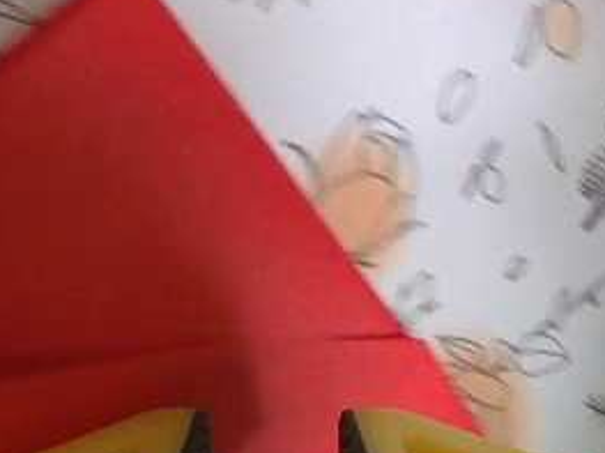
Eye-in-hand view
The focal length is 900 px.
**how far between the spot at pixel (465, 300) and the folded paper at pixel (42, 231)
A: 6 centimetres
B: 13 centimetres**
A

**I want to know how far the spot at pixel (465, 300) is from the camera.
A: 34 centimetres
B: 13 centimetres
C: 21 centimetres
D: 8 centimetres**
B

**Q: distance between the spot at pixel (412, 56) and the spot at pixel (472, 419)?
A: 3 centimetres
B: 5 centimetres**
B

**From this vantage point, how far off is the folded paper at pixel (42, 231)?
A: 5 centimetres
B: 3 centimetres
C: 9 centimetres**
C

